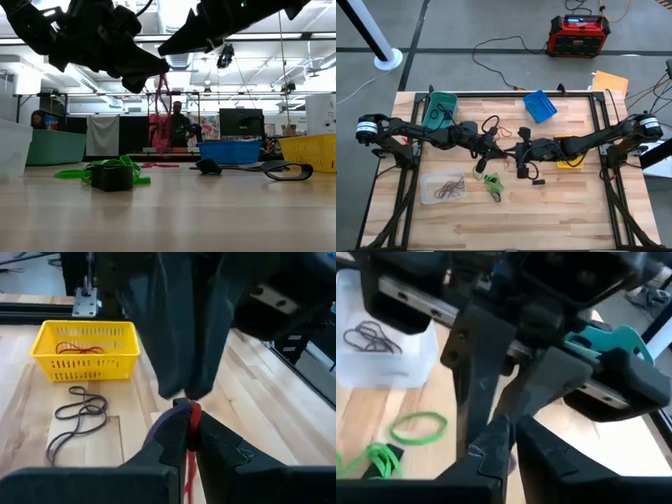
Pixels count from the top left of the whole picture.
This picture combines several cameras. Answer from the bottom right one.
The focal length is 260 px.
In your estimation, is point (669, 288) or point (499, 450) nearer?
point (499, 450)

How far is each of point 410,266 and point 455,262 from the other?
2.3cm

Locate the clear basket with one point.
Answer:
(380,352)

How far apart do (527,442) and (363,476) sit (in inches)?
8.42

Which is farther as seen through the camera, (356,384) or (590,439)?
(590,439)

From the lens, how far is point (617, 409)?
7.09 inches

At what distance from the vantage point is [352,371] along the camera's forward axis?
0.293m

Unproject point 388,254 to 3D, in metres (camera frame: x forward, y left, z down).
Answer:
(0.118, 0.054, -0.057)

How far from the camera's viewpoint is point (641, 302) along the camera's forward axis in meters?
3.567

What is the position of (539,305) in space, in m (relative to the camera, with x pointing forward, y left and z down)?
(0.132, -0.018, -0.037)

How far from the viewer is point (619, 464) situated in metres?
0.373

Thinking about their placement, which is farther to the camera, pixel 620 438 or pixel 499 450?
pixel 620 438

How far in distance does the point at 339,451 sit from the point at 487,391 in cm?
22.0

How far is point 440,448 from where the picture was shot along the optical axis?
299 mm

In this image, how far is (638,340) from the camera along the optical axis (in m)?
0.514

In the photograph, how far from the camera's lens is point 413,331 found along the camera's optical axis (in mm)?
172

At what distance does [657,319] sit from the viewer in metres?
1.623

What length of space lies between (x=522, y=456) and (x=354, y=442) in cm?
24.6
